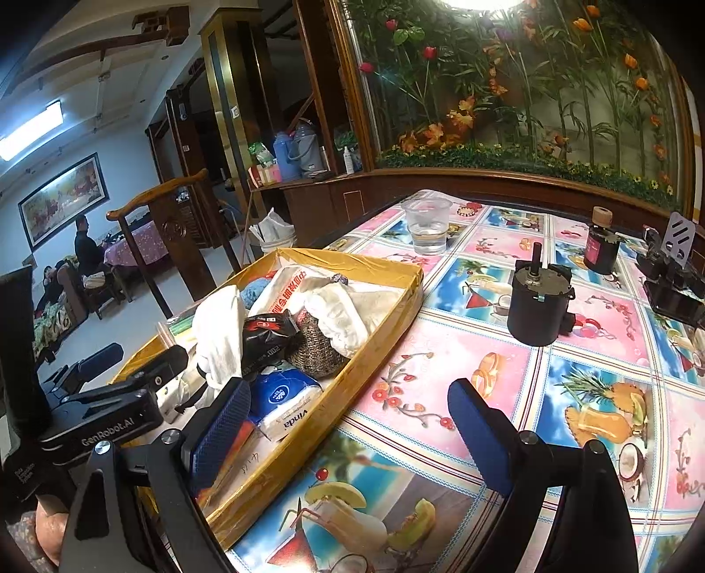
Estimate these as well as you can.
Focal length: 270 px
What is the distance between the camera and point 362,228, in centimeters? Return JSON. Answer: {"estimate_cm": 50.1}
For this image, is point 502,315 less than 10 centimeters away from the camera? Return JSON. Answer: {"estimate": false}
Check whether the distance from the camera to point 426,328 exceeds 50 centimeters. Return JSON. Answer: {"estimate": false}
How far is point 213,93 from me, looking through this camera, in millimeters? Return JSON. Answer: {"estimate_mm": 1624}
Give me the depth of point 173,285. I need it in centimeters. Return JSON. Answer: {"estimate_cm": 262.1}
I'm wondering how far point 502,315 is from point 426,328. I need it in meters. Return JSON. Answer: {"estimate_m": 0.086}
